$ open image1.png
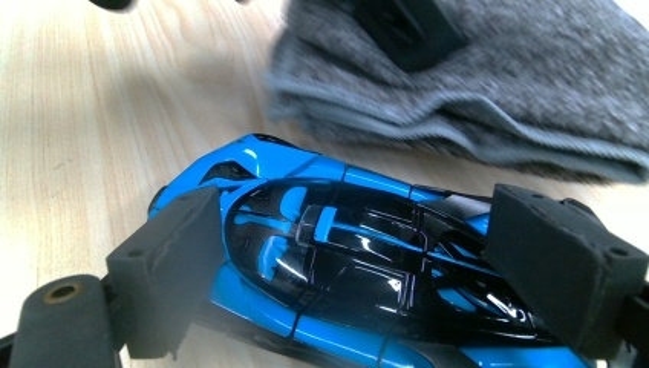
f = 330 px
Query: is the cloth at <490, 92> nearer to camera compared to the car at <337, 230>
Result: No.
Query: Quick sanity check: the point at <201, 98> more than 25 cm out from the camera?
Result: No.
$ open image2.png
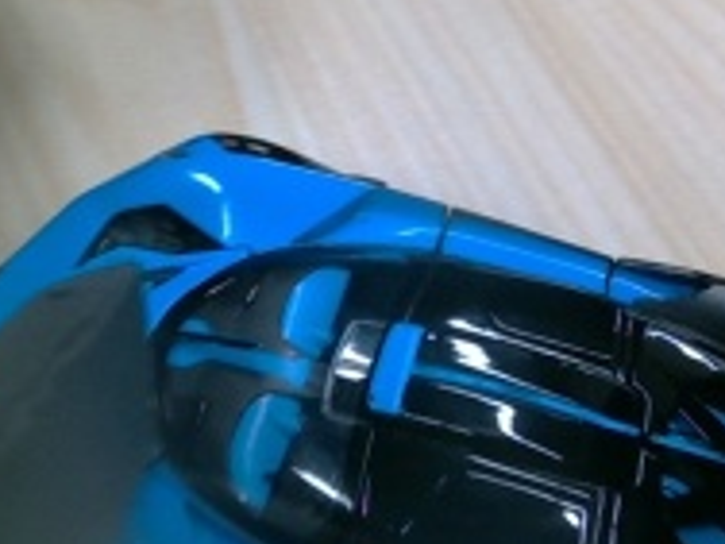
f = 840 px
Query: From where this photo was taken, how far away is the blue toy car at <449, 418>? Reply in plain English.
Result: From where the picture was taken, the blue toy car at <449, 418> is about 10 cm away.
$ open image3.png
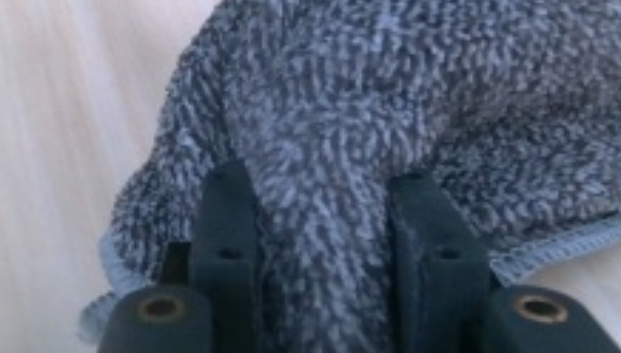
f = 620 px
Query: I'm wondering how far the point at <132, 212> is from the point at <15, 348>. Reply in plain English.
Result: The segment joining the point at <15, 348> and the point at <132, 212> has a length of 7 cm.
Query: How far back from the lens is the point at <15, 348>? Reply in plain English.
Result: The camera is separated from the point at <15, 348> by 15 cm.
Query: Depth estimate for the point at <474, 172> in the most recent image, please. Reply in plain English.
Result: The point at <474, 172> in the most recent image lies at roughly 11 cm from the camera.
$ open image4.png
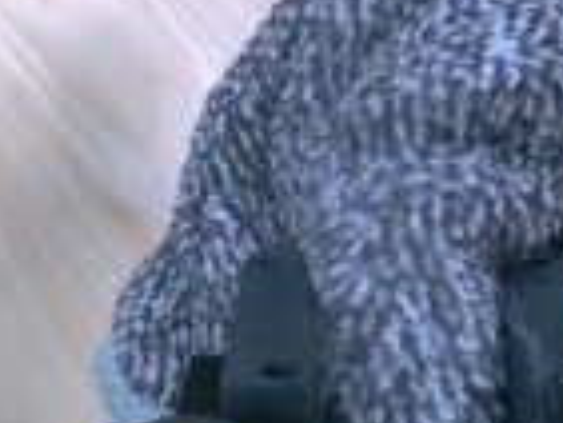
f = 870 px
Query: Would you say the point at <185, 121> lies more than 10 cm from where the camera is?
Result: Yes.
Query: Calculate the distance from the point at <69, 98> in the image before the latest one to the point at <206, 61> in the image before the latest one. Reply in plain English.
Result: A string stretched from the point at <69, 98> in the image before the latest one to the point at <206, 61> in the image before the latest one would measure 9 cm.
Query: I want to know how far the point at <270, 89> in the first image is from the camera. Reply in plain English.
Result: The range from the camera to the point at <270, 89> in the first image is 18 cm.
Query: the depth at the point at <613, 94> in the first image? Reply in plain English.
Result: The distance from the camera to the point at <613, 94> in the first image comes out to 11 cm.
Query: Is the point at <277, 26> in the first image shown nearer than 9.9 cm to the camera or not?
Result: No.
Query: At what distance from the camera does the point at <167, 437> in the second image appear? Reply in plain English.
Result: The point at <167, 437> in the second image has a depth from the camera of 10 cm.
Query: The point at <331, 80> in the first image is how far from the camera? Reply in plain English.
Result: The point at <331, 80> in the first image has a depth from the camera of 13 cm.
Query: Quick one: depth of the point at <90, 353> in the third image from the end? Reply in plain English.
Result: The point at <90, 353> in the third image from the end has a depth from the camera of 7 cm.
